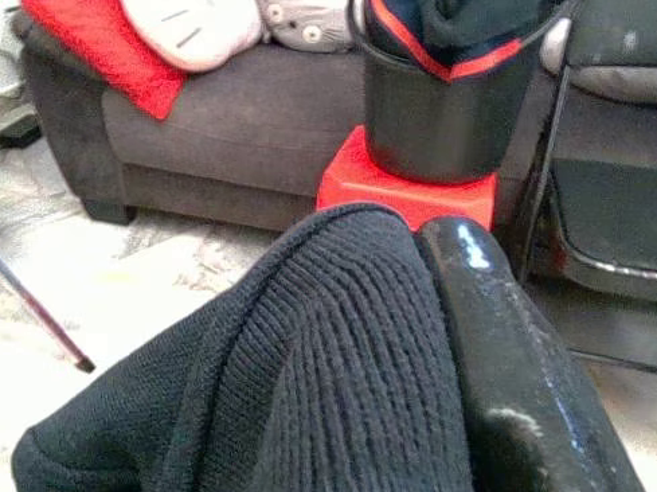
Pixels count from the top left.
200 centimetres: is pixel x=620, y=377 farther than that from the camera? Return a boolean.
False
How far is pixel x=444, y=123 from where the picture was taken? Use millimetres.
It's 757 millimetres away.
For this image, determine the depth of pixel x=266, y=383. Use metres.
Roughly 0.069 metres.
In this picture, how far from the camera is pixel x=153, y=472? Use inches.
That's 3.3 inches.
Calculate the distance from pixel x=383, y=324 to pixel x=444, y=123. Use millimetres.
Around 735 millimetres, point to point.
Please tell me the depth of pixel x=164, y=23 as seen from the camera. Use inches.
Depth: 42.5 inches.
